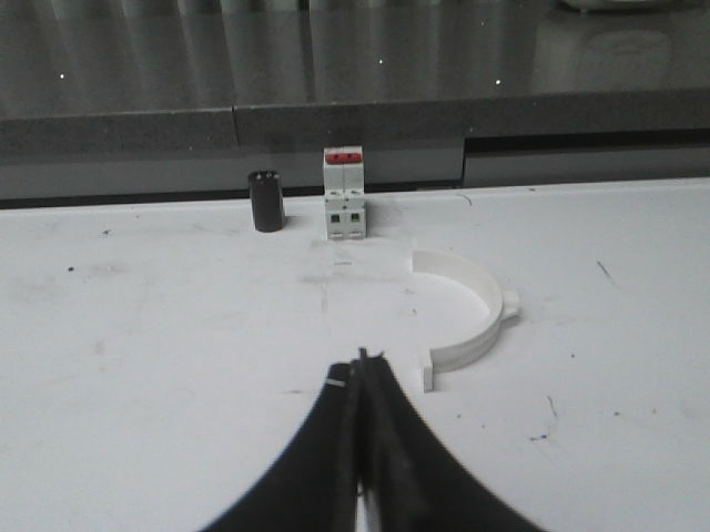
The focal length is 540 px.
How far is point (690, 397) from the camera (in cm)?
32.2
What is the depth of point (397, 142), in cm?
54.6
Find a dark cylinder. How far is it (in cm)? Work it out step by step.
Position in the image: (264, 182)
Endpoints: (263, 171), (270, 230)
Size in pixels = √((270 − 263)² + (230 − 171)²) = 59 px
Physical size ≈ 5.5 cm
Distance from the camera = focal length × physical size / size in pixels = 540 × 5.5 / 59 = 50.3 cm
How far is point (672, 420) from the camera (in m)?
0.308
